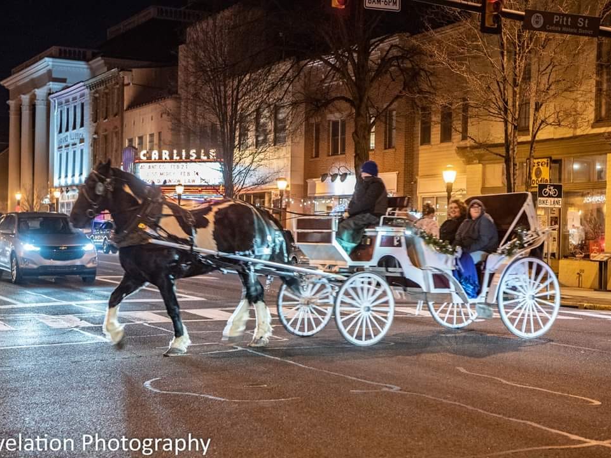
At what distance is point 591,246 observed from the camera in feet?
80.7

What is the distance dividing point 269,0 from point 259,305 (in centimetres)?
2402

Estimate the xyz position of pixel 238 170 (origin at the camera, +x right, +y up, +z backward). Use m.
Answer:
(-3.49, 3.06, -42.81)

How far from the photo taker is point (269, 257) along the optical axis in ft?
37.4

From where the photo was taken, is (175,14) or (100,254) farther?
(175,14)

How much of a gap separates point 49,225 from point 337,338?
1267cm

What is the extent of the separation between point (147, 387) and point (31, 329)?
4.88m

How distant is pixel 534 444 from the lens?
20.5 feet

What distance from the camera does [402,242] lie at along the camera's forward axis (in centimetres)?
1144

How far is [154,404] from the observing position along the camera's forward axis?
7.38 meters

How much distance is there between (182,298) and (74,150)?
5316 centimetres

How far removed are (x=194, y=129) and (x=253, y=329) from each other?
100 feet

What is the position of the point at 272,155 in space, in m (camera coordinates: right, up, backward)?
(-1.67, 3.68, -41.14)

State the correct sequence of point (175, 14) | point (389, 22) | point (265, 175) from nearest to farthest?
1. point (389, 22)
2. point (265, 175)
3. point (175, 14)

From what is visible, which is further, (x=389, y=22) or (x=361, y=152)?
(x=389, y=22)

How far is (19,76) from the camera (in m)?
78.7

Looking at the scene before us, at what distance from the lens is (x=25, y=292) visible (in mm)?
18638

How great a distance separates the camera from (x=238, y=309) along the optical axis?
11.1 m

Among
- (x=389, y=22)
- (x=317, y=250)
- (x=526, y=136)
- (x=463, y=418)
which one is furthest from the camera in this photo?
(x=389, y=22)

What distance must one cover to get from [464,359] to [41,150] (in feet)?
230

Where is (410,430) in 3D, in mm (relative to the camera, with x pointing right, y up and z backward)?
(846, -1617, -6596)

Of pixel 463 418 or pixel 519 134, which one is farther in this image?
pixel 519 134

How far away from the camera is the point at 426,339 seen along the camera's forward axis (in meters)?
11.6
